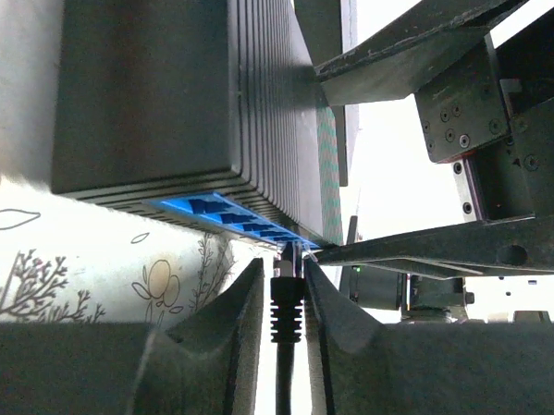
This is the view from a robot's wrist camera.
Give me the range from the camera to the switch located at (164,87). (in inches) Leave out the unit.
2.4

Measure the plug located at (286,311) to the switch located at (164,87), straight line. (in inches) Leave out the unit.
3.6

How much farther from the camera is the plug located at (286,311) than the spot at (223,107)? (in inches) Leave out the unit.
3.0

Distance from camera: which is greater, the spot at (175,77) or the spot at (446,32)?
spot at (446,32)

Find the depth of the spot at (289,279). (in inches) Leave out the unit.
5.3

